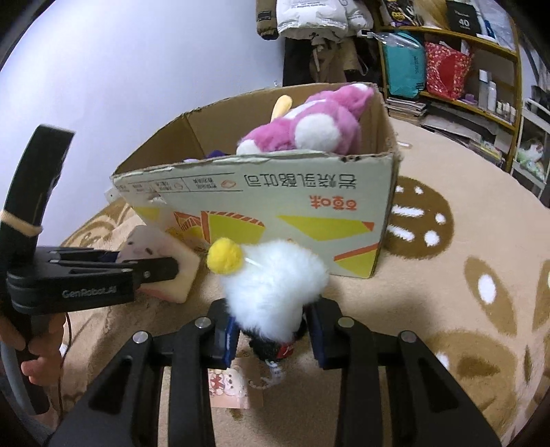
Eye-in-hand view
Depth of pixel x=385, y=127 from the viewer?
Pixel x=385, y=127 is at a depth of 10.2 cm.
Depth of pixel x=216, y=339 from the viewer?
Pixel x=216, y=339 is at a depth of 7.2 cm.
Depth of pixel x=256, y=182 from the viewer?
Pixel x=256, y=182 is at a depth of 11.0 cm.
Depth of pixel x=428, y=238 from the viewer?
Pixel x=428, y=238 is at a depth of 16.0 cm.
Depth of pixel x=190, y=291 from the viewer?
Pixel x=190, y=291 is at a depth of 18.8 cm.
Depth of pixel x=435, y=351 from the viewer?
Pixel x=435, y=351 is at a depth of 9.8 cm.
